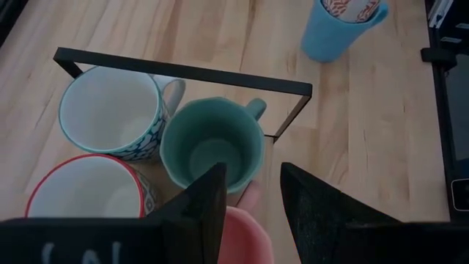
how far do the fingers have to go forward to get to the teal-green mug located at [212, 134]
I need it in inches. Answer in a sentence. The approach depth from the fingertips to the teal-green mug located at [212, 134] is about 7 inches.
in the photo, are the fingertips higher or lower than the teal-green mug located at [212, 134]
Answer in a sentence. The fingertips are lower in the photo.
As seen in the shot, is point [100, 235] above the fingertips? No.
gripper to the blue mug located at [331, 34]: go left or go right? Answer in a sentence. In the photo, the blue mug located at [331, 34] is found to the right of the gripper.
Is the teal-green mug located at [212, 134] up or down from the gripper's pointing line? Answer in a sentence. In the gripper frame, the vertical direction toward the teal-green mug located at [212, 134] is down.
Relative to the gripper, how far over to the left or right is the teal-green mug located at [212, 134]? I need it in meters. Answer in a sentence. For the fingers to line up with the teal-green mug located at [212, 134], the hand should shift 0.04 meters to the left.
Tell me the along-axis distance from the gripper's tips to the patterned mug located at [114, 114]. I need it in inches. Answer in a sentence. Along the gripper's pointing direction, the patterned mug located at [114, 114] lies ahead of the fingertips by 4 inches.
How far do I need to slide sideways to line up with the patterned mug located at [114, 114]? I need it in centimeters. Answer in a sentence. The left-right offset of the patterned mug located at [114, 114] with respect to the end effector is 12 centimeters to the left.
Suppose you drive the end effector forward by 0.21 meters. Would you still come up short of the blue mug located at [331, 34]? yes
